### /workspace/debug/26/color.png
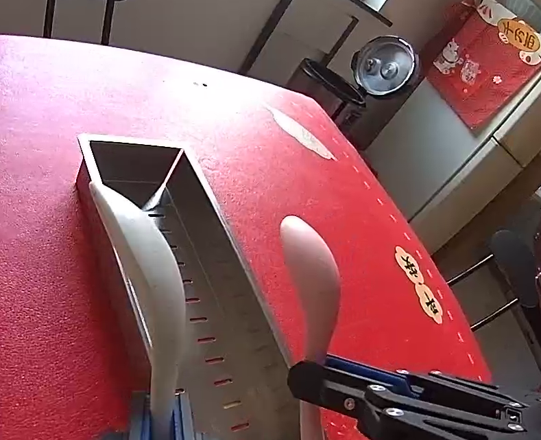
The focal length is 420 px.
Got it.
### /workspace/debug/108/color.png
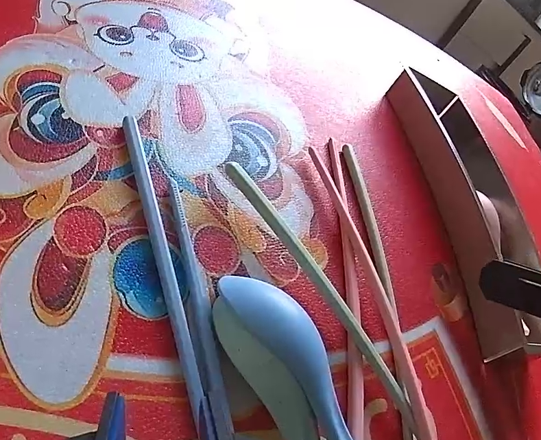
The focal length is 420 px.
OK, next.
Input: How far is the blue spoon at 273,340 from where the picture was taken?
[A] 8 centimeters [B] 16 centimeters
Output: B
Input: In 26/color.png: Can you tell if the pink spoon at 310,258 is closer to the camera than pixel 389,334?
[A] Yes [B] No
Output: A
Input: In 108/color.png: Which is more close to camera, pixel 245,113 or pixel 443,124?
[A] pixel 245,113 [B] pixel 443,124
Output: A
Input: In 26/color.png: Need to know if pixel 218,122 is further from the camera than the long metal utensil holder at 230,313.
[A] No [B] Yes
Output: B
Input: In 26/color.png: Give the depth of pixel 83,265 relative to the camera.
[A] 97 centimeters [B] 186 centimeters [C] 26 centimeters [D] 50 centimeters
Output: C
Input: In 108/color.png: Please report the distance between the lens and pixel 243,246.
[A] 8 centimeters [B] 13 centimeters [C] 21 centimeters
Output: C
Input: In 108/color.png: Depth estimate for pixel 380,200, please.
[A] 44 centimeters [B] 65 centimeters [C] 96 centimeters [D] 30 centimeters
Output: D
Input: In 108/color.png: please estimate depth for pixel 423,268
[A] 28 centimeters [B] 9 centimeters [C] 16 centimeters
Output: A
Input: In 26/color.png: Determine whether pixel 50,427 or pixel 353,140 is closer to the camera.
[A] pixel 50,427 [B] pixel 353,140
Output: A
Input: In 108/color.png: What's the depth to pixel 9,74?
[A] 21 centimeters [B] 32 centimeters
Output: A
